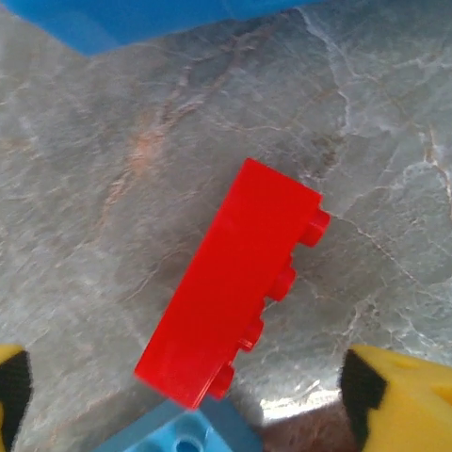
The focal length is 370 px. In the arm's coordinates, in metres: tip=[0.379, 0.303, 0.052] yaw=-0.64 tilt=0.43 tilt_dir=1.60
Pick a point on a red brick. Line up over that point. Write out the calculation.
Red brick: at (232, 282)
Spot straight below the gripper: (185, 361)
Gap right in the image ≈ 0.012 m
Gap up in the image ≈ 0.021 m
Image right, in the arm's axes = (cos(yaw), sin(yaw)) = (cos(-0.64), sin(-0.64)) = (0.802, -0.597)
Image up, in the arm's axes = (-sin(yaw), cos(yaw)) = (0.597, 0.802)
Move = gap right · image right + gap up · image up = 0.012 · (0.802, -0.597) + 0.021 · (0.597, 0.802) = (0.022, 0.010) m
Target = tip + move = (0.379, 0.303) + (0.022, 0.010) = (0.401, 0.313) m
Distance to move = √(0.022² + 0.010²) = 0.024 m
Lined up before the move (within 0.02 m)? 0.024 ≥ 0.02, so no
